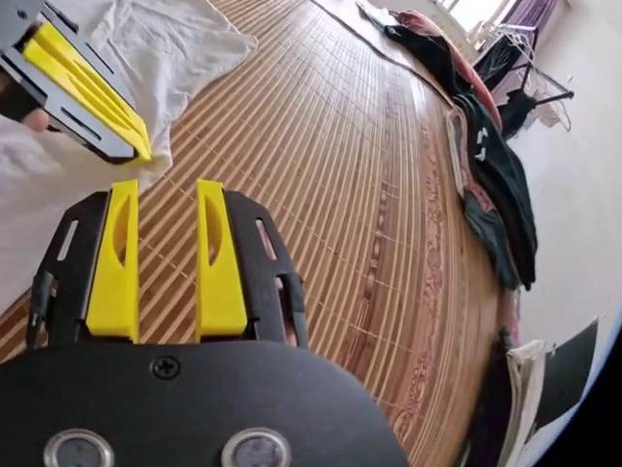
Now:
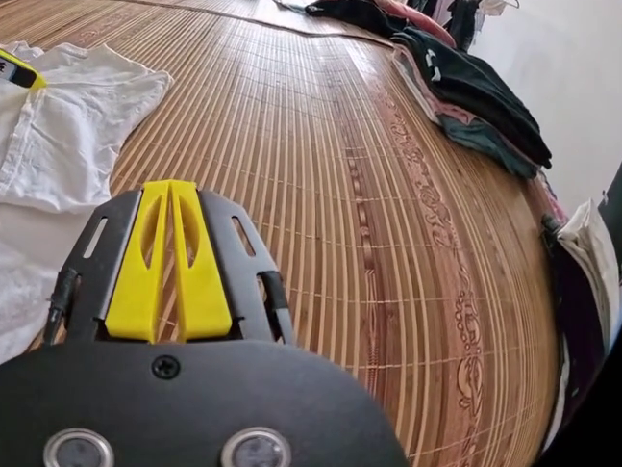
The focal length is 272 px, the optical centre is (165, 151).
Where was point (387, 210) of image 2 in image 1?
[398, 253]
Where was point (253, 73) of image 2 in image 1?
[324, 70]
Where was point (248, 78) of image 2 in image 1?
[319, 73]
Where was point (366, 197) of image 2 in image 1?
[385, 234]
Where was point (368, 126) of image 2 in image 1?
[408, 170]
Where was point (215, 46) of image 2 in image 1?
[296, 28]
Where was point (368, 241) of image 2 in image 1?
[374, 273]
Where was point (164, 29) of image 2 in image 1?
out of view
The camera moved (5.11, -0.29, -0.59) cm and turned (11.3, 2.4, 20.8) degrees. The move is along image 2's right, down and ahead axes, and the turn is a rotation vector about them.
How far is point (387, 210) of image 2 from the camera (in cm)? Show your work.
Same point in image 1: (398, 253)
Lens distortion: too large to triangulate
Depth by eye ≈ 22.9 cm
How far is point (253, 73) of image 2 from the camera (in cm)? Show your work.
Same point in image 1: (324, 70)
Lens distortion: too large to triangulate
Depth by eye ≈ 46.6 cm
